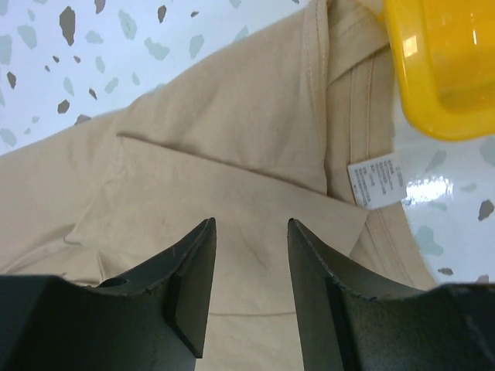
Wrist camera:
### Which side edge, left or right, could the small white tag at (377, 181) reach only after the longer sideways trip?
Left

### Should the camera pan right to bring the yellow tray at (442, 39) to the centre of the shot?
Yes

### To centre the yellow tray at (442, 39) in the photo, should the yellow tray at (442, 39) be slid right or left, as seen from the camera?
Left

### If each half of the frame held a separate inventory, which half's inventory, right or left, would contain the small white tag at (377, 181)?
Right

